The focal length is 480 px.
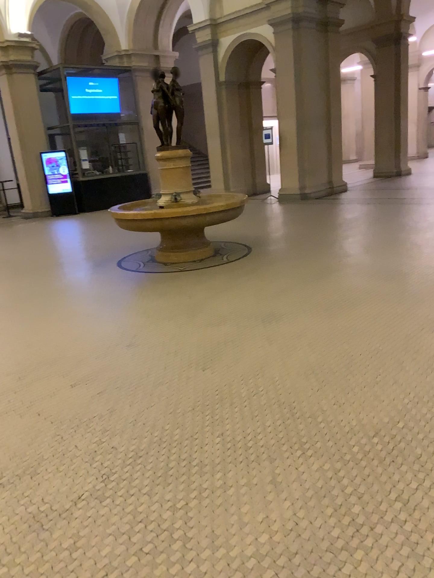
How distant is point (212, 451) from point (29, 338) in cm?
248

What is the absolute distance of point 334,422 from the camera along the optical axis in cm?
254

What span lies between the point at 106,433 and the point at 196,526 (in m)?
0.90

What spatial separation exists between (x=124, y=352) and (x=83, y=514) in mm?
1753

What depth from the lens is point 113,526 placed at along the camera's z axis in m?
1.97

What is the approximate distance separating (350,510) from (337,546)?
0.63 ft

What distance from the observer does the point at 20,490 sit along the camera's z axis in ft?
7.41

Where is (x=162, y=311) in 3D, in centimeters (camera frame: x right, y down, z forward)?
(-51, 28, 459)

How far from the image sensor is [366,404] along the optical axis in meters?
2.68

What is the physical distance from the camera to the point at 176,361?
3.49 metres

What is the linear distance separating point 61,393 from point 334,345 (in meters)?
1.93

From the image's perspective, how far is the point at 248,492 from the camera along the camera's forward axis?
2.08 meters

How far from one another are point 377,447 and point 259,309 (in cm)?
222

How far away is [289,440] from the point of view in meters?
2.42

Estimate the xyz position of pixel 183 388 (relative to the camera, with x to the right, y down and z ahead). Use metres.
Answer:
(-0.21, 0.68, 3.07)

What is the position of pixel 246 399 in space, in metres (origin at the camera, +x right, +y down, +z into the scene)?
(0.18, 0.70, 2.86)

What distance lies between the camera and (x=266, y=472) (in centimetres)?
220

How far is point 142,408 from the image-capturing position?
9.41 feet
